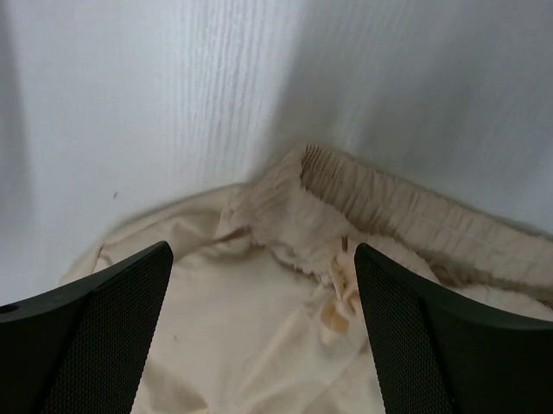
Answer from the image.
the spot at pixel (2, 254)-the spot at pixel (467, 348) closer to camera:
The spot at pixel (467, 348)
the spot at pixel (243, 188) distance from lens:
20.2 centimetres
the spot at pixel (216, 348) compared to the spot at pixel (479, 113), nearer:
The spot at pixel (479, 113)
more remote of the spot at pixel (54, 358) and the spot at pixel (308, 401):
The spot at pixel (308, 401)
